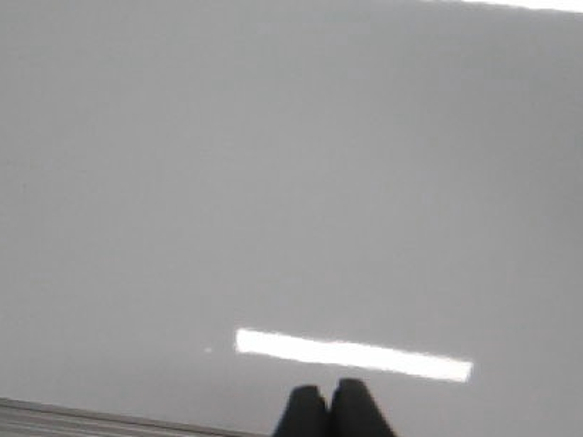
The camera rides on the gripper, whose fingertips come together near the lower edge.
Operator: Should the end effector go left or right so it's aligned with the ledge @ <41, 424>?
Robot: Left, as far as I can tell.
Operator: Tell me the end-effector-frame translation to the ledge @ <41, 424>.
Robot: You'd move 10.5 centimeters left, 8.1 centimeters down and 12.1 centimeters forward.
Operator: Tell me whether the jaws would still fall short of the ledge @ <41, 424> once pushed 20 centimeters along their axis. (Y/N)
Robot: N
